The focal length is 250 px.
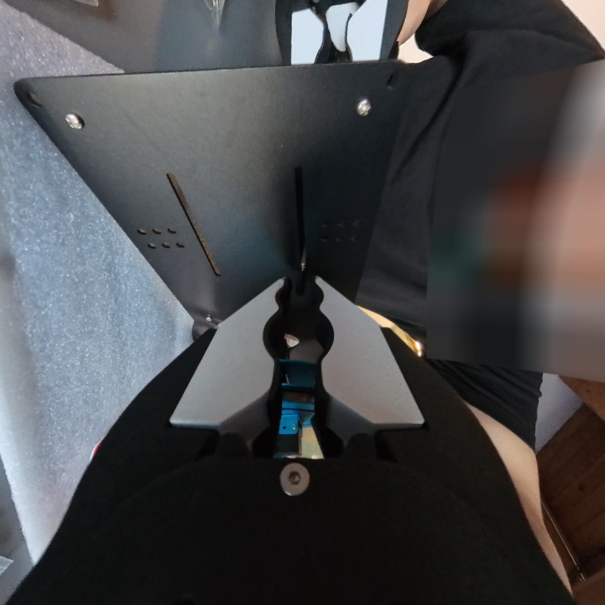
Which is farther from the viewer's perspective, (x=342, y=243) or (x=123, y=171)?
(x=342, y=243)

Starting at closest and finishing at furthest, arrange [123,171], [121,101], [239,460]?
[239,460] → [121,101] → [123,171]

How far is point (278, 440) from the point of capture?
185 mm

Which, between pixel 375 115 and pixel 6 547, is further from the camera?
pixel 6 547

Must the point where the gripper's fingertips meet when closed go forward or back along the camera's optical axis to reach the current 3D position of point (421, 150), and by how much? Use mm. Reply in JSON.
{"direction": "forward", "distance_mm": 154}

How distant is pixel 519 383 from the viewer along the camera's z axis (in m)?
0.333

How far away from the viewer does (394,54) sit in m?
0.206

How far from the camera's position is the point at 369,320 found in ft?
0.325

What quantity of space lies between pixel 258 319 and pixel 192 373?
0.103 feet

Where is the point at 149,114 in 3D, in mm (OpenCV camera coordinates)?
(-55, -68, 91)

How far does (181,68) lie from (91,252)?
0.116 m

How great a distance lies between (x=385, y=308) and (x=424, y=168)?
192mm

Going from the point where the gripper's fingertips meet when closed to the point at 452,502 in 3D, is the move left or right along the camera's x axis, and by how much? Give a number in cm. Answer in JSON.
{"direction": "right", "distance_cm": 2.8}

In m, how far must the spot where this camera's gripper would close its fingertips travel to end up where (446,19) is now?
0.336

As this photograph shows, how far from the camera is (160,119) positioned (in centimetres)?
9.3

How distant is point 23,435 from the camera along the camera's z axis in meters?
0.119

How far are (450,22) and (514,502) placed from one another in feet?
1.338

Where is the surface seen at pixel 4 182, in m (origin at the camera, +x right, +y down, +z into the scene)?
(-0.104, -0.042, 0.089)

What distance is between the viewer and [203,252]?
149mm

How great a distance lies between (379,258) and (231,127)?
289mm

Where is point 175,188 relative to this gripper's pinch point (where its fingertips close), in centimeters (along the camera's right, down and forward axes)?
(-5.7, -3.7, -3.7)

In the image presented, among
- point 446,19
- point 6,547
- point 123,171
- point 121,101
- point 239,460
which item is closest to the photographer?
point 239,460

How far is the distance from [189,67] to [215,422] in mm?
194

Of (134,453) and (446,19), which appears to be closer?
(134,453)

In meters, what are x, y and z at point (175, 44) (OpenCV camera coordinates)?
(-0.069, -0.139, 0.137)

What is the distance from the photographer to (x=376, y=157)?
4.18 inches

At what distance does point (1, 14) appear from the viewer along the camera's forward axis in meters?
0.077
